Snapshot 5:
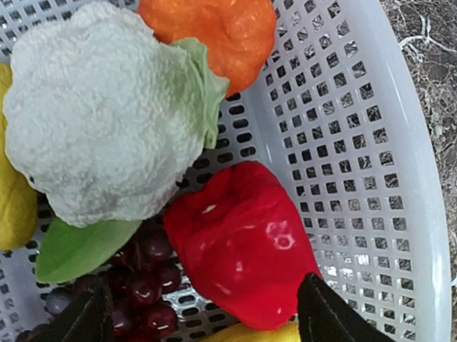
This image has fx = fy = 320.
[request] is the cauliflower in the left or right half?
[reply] left
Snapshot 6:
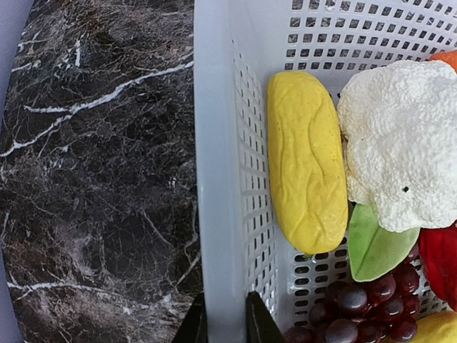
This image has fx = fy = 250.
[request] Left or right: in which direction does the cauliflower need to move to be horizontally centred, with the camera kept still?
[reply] left
